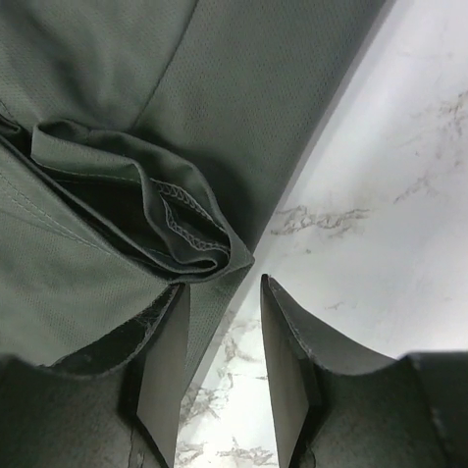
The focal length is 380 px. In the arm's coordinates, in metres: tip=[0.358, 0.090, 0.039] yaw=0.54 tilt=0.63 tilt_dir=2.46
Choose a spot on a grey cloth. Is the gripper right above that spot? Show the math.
Grey cloth: pixel (111, 144)
Going straight down, the gripper lands at: (232, 275)
Offset right in the image ≈ -0.048 m
Offset up in the image ≈ 0.054 m
Image right, in the arm's axes = (cos(yaw), sin(yaw)) = (cos(0.54), sin(0.54)) = (0.858, 0.514)
Image up, in the arm's axes = (-sin(yaw), cos(yaw)) = (-0.514, 0.858)
Move = offset right * image right + offset up * image up = -0.048 * (0.858, 0.514) + 0.054 * (-0.514, 0.858) = (-0.069, 0.022) m
Goal = tip + move = (0.358, 0.090) + (-0.069, 0.022) = (0.289, 0.112) m
Distance to move = sqrt((-0.069)^2 + 0.022^2) = 0.072 m
Lined up (within 0.02 m)? 0.072 >= 0.02, so no
